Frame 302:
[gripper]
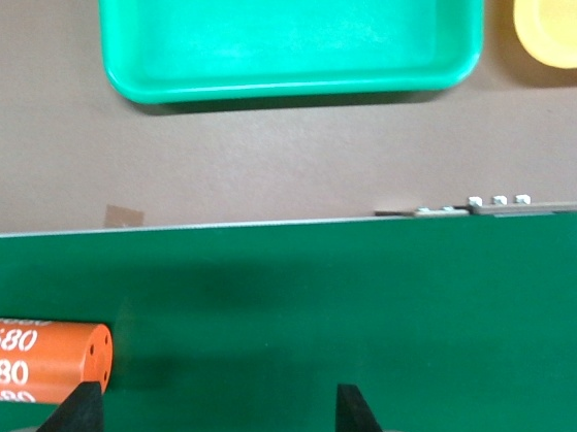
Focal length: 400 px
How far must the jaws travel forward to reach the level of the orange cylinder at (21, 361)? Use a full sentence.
Along the gripper's pointing direction, the orange cylinder at (21, 361) lies ahead of the fingertips by 3.8 cm.
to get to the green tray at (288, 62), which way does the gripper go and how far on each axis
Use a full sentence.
To bring the fingertips to the green tray at (288, 62), the gripper must move 4.0 cm right, 17.9 cm up and 14.4 cm forward.
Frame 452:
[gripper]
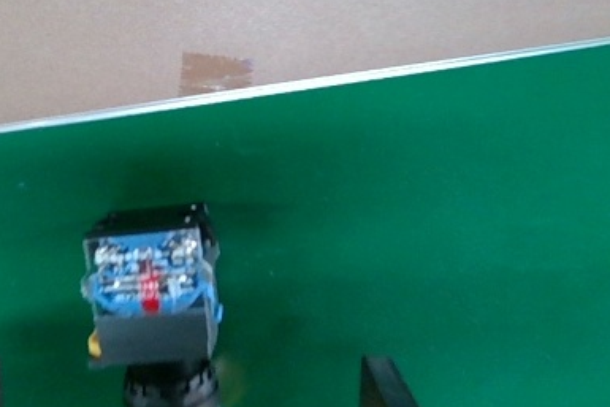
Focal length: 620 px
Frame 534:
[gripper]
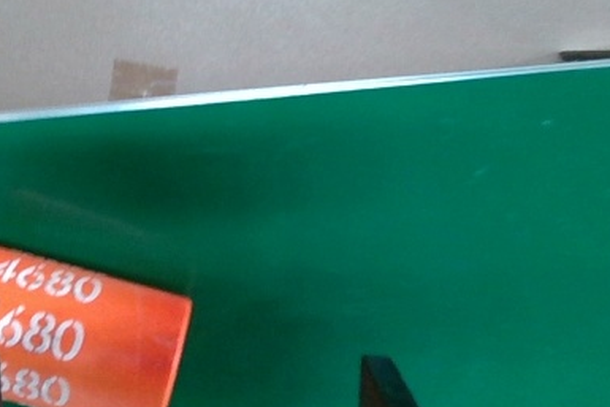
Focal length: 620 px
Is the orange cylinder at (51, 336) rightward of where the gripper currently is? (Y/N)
N
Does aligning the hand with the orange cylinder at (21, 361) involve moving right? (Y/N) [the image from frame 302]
N
